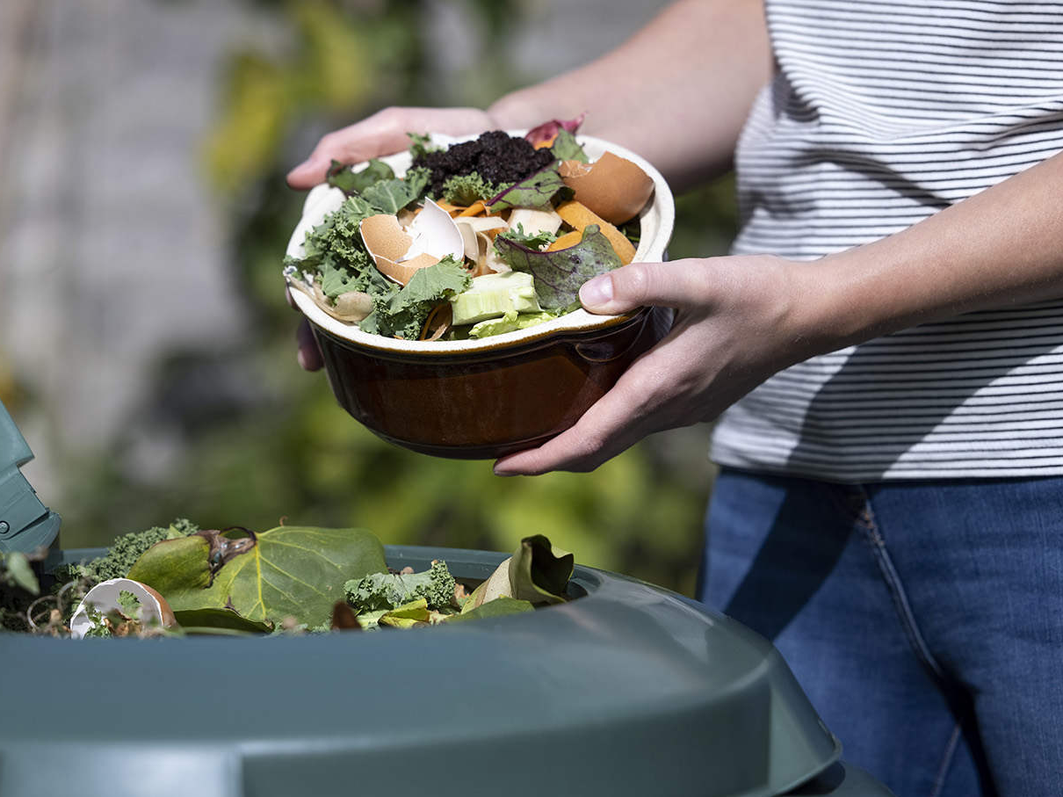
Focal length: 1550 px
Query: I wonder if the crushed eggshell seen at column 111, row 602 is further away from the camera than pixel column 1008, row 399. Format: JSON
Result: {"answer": false}
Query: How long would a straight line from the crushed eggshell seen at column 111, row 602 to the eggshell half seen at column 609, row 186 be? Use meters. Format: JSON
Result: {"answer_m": 0.344}
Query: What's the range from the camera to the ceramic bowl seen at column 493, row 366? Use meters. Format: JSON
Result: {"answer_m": 0.778}
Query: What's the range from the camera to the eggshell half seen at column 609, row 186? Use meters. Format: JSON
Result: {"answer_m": 0.834}
